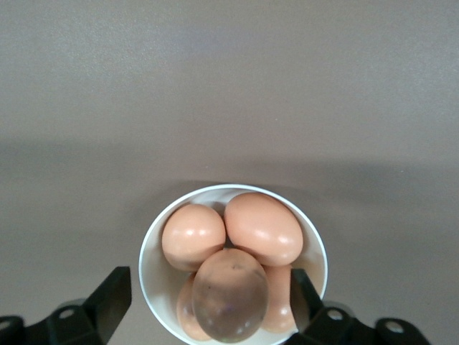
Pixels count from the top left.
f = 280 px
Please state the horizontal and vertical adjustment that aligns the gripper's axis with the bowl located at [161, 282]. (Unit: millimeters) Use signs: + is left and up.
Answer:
36, -17
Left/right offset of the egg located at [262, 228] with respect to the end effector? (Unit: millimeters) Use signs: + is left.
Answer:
-28
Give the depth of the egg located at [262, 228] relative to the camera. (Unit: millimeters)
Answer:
159
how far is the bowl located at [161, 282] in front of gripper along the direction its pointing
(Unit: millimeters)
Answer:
23
